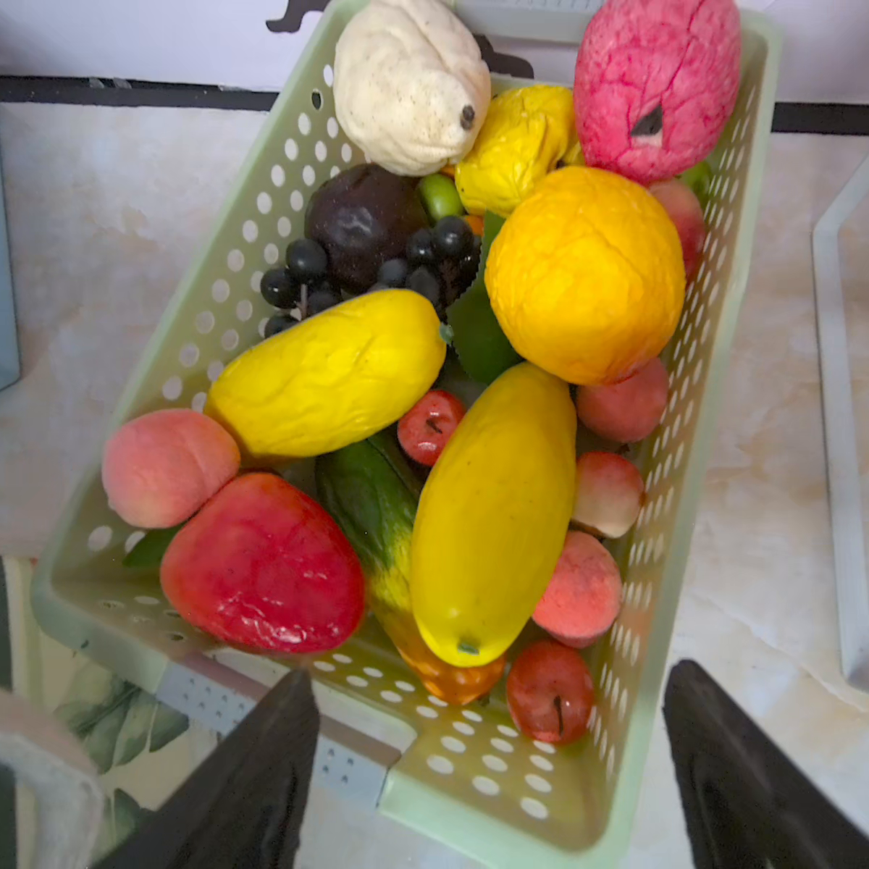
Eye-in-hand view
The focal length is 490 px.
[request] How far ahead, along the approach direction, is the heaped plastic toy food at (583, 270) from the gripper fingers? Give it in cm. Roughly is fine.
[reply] About 10 centimetres, forward only.
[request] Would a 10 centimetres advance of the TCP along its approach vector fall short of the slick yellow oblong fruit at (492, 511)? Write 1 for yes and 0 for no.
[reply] 0
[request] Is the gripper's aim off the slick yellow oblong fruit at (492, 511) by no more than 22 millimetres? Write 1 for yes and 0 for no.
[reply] 1
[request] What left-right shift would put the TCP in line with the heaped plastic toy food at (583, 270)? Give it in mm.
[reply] Estimate: 33 millimetres to the right.
